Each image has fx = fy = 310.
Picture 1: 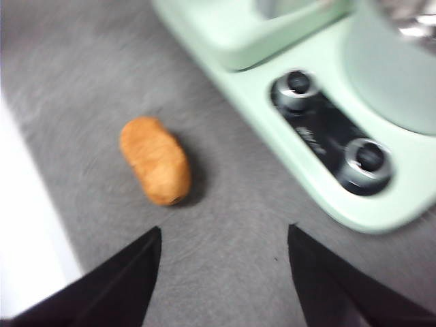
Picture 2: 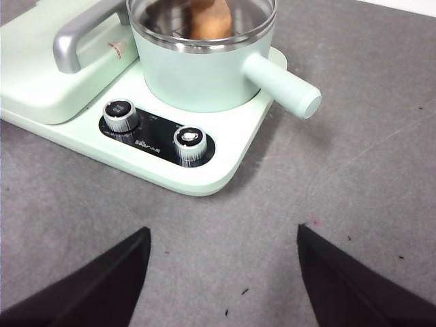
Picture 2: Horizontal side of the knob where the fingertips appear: right
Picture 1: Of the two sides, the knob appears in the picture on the right.
